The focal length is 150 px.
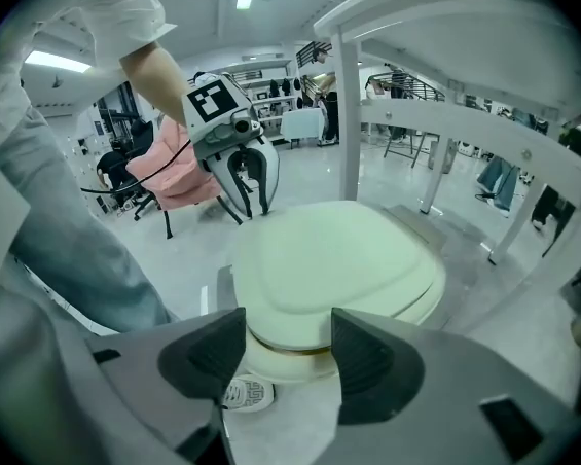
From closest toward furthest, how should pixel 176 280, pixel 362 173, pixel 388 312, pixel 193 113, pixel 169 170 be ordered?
pixel 388 312 < pixel 193 113 < pixel 176 280 < pixel 169 170 < pixel 362 173

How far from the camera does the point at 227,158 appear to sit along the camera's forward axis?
20.3 centimetres

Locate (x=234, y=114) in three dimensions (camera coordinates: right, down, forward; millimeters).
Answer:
(-76, -162, 178)

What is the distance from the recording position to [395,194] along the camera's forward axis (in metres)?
1.052

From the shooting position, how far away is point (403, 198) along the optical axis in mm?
1007

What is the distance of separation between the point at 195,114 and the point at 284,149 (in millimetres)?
2966

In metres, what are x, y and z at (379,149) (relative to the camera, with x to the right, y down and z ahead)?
(1.400, -1.300, 2.080)

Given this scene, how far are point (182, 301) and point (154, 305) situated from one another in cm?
45.6

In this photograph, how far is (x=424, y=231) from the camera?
0.182 m

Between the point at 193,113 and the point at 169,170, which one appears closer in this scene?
the point at 193,113

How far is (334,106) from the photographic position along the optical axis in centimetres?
226.2

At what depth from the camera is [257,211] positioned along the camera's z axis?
1133 mm

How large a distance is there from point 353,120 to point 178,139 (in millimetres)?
1301

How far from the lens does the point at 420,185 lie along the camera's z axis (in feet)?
3.713

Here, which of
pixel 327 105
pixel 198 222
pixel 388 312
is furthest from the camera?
pixel 327 105

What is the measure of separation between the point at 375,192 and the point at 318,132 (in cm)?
185.8

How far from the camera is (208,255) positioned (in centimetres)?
84.4

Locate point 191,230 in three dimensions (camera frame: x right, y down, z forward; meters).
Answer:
(-0.751, -0.013, 1.068)

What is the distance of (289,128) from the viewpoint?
95.49 inches

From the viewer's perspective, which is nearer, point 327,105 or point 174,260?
point 174,260

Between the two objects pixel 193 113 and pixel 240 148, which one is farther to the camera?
pixel 240 148

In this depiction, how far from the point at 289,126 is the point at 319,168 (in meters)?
1.348

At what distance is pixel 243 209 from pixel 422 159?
257.2cm
